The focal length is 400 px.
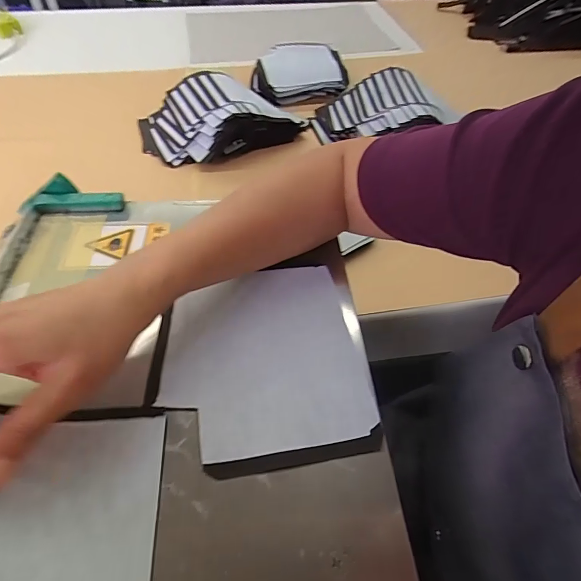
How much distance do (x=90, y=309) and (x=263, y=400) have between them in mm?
123

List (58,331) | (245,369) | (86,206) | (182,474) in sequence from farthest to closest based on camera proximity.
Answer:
(86,206), (245,369), (182,474), (58,331)

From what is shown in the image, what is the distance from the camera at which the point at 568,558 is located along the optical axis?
0.191m

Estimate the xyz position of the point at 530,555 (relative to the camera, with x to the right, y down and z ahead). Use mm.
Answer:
(132, 146, 221)

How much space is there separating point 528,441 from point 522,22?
1.346 m

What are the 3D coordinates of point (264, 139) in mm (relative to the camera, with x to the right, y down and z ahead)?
(-46, -274, 725)

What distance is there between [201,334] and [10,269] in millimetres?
179

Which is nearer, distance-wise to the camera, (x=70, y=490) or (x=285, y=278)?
(x=70, y=490)

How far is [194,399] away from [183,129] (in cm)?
55.9

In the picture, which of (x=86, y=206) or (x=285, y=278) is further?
(x=86, y=206)

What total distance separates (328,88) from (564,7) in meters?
0.783

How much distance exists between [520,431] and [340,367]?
11.8 cm

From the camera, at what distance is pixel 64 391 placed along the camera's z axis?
0.208m

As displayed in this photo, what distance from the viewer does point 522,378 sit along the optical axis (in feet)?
0.775

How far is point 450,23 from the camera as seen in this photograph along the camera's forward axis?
1.271m

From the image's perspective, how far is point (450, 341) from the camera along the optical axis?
1.655 feet

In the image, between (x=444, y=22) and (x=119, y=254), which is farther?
(x=444, y=22)

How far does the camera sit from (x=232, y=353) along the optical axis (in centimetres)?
29.2

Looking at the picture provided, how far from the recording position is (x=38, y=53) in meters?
1.442

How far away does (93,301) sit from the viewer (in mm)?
223

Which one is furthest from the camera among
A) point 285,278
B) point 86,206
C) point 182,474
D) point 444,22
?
point 444,22

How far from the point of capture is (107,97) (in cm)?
80.7

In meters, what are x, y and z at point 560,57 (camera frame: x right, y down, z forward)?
(0.704, -0.607, 1.042)
